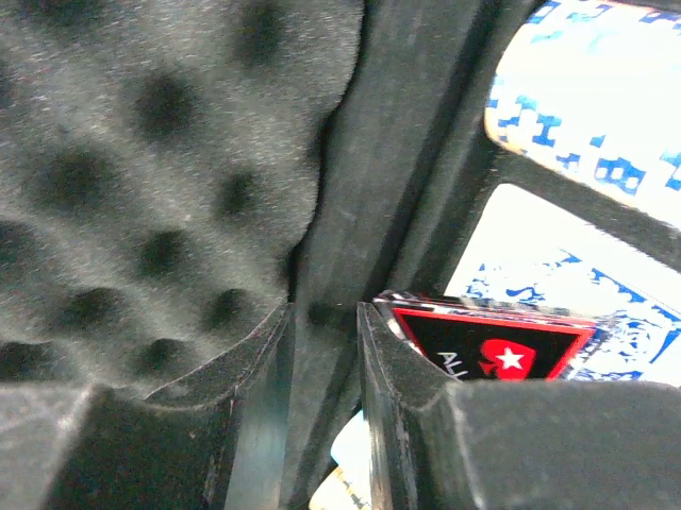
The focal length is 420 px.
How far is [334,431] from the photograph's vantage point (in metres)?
0.180

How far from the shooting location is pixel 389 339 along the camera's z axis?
0.343 feet

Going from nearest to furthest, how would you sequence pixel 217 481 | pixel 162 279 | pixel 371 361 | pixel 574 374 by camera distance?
1. pixel 217 481
2. pixel 371 361
3. pixel 574 374
4. pixel 162 279

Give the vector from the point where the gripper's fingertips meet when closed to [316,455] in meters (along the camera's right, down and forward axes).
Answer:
(-0.006, 0.071, 0.040)

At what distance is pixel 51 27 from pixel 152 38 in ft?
0.074

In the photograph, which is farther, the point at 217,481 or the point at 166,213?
the point at 166,213

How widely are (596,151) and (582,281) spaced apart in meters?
0.038

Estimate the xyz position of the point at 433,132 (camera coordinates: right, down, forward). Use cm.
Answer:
(2.5, -3.5, 11.6)

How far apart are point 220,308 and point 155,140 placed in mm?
69

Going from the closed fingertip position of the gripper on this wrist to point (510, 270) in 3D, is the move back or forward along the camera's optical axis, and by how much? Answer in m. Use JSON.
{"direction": "back", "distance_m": 0.021}

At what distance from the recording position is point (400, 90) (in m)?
0.113

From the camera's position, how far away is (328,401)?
0.564ft

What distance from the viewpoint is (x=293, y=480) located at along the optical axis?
0.200m

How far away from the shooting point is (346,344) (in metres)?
0.157

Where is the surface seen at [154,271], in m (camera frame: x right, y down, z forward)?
(-0.066, 0.005, 0.145)

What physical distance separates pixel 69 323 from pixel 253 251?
0.229 ft

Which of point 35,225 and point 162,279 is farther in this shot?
point 162,279

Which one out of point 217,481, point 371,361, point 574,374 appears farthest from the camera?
point 574,374

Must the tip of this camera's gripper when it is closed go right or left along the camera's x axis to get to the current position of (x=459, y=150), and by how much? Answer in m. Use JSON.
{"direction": "right", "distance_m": 0.039}

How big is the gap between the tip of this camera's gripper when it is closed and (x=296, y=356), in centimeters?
3.1

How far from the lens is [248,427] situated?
72mm

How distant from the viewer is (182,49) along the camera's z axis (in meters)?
0.108

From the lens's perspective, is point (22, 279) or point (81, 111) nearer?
point (81, 111)

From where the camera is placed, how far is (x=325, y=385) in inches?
6.61

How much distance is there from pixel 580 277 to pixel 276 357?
0.275 ft

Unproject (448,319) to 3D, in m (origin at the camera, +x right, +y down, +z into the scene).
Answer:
(0.032, 0.019, 0.127)

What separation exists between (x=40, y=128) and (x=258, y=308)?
92 mm
